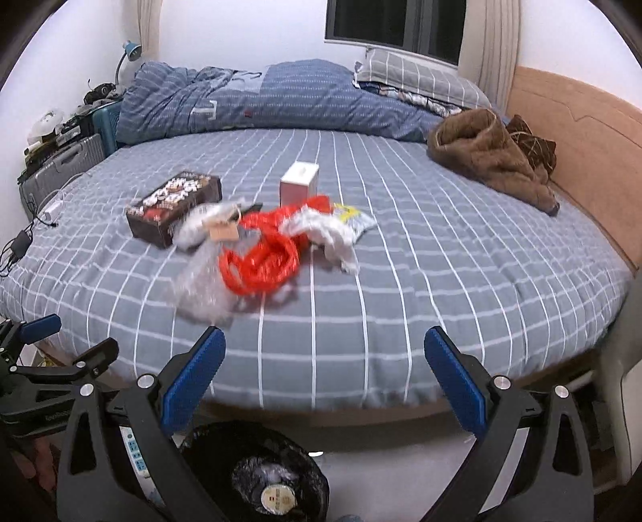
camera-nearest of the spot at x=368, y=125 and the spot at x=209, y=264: the spot at x=209, y=264
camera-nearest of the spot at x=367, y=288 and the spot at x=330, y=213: the spot at x=367, y=288
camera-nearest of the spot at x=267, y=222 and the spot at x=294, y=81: the spot at x=267, y=222
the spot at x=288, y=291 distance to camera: 24.8 cm
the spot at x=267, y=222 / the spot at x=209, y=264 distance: 7.6 cm
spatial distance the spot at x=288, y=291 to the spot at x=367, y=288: 8.3 cm
